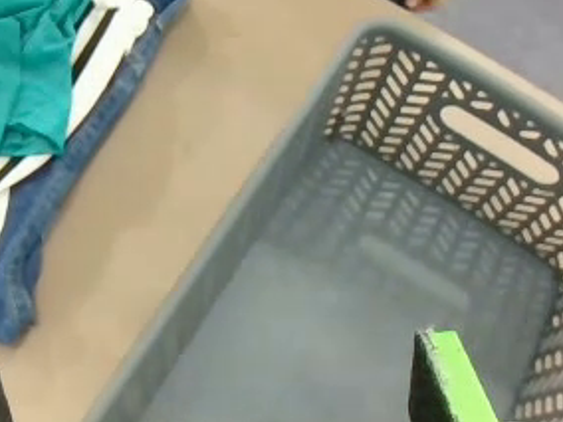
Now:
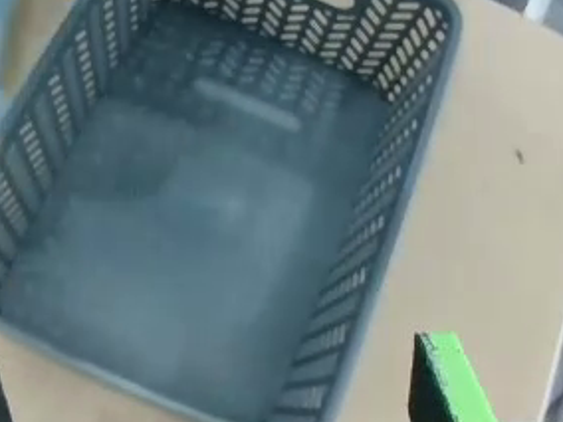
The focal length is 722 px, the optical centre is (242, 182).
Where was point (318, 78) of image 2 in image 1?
[492, 248]
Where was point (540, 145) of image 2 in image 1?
out of view
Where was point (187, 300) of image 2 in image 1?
out of view
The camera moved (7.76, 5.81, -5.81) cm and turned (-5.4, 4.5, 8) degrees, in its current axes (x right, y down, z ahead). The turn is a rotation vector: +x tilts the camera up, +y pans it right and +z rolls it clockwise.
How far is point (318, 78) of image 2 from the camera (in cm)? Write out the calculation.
Same point in image 1: (492, 248)
Lens distortion: too large to triangulate
Depth by eye ≈ 55.0 cm
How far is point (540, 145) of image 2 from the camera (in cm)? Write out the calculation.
Same point in image 1: out of view, so can't triangulate
Depth by eye ≈ 56.3 cm
